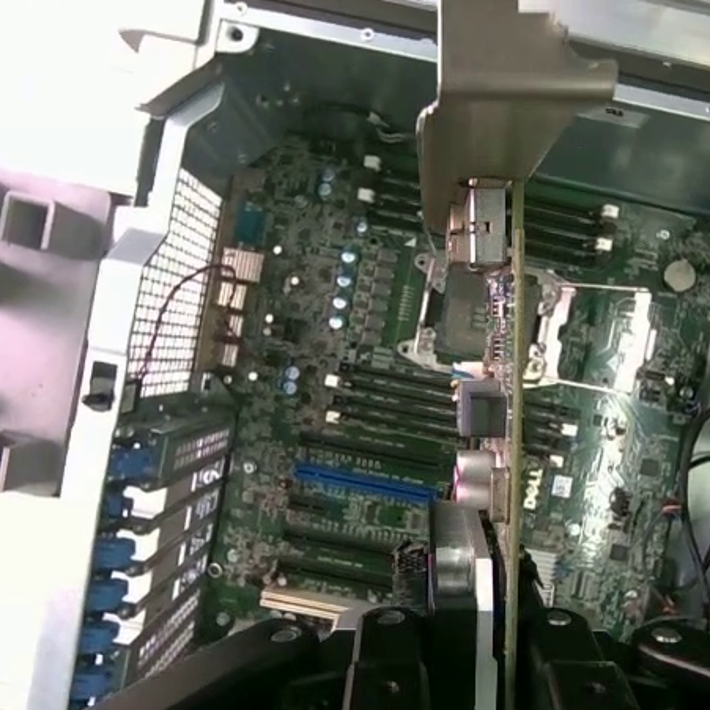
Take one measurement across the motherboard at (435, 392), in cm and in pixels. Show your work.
Physical span ≈ 30.1 cm
Endpoints: (214, 373), (694, 415)
Span in pixels = √((694 - 214)² + (415 - 373)²) = 482 px
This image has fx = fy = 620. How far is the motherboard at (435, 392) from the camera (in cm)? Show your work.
Depth = focal length × physical span / span in pixels = 620 × 30.1 / 482 = 38.7 cm
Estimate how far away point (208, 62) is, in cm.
24.0
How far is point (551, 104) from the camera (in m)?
0.089
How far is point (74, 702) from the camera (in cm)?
27.1
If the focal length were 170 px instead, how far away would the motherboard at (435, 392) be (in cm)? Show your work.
Depth = focal length × physical span / span in pixels = 170 × 30.1 / 482 = 10.6 cm
